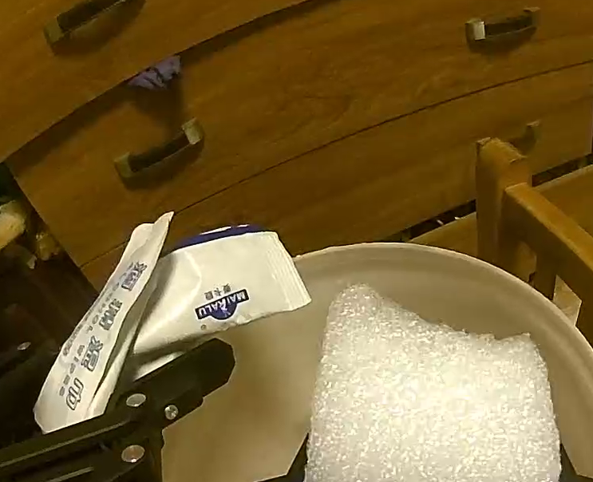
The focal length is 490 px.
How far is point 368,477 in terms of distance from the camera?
8.8 centimetres

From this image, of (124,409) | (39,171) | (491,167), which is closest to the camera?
(124,409)

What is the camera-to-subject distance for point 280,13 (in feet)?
1.474

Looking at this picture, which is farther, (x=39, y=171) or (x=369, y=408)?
(x=39, y=171)

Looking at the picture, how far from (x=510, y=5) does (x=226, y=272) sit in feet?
1.638

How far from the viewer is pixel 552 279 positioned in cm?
26.6

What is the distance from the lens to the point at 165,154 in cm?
50.0

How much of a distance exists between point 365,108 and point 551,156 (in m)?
0.308

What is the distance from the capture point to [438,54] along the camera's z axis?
51.3 cm

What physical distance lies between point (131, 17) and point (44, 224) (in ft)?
0.921

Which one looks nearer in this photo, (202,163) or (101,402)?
(101,402)

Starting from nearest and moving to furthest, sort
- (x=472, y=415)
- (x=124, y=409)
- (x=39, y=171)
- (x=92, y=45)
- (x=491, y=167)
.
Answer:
(x=472, y=415), (x=124, y=409), (x=491, y=167), (x=92, y=45), (x=39, y=171)

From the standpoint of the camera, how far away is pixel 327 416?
0.102m

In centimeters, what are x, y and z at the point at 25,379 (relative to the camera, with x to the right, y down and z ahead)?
(-10.8, 4.6, 16.5)

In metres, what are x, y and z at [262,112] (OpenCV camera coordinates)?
(-0.041, -0.135, 0.511)

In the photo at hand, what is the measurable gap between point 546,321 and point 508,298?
0.078 feet

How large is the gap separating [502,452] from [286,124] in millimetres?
475

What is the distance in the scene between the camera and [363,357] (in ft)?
0.365

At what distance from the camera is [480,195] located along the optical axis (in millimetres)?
304

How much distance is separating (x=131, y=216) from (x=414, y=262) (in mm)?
384

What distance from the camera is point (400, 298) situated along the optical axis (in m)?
0.261

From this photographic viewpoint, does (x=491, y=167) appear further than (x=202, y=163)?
No

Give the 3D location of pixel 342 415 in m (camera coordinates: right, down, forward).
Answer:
(0.009, 0.037, 0.100)
